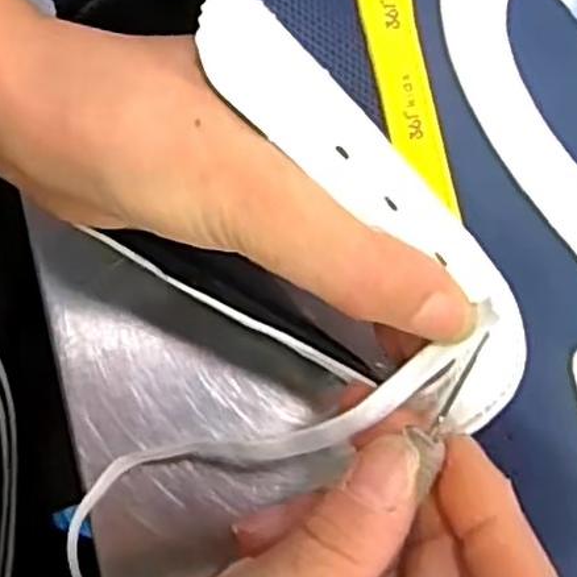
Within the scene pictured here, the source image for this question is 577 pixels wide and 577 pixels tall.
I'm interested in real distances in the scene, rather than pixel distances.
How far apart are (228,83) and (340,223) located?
1.59 inches

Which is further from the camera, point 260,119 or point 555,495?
point 555,495

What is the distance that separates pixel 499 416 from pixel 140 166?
0.10m

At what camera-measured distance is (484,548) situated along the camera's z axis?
0.621 ft

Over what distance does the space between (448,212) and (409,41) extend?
0.04 metres

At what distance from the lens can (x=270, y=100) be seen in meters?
0.19

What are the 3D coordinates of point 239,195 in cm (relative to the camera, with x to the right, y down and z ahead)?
(-1.1, -2.0, 18.8)

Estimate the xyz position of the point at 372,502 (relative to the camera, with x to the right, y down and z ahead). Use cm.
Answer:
(1.8, 4.5, 19.4)

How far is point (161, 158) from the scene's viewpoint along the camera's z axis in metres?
0.19

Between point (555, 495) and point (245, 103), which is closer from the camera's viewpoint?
point (245, 103)

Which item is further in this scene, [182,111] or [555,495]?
[555,495]

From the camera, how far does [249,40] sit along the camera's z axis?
0.19m

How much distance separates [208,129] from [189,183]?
13 mm

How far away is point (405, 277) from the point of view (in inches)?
7.66

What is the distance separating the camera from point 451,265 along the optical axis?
0.21 m

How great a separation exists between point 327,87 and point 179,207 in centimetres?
4.3

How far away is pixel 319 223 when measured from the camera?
191mm

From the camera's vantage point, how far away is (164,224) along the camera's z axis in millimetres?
198

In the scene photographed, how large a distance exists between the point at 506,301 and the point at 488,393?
0.079ft

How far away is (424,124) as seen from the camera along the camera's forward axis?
19.5 centimetres

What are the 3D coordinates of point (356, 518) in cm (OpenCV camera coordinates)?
(1.4, 4.8, 19.2)
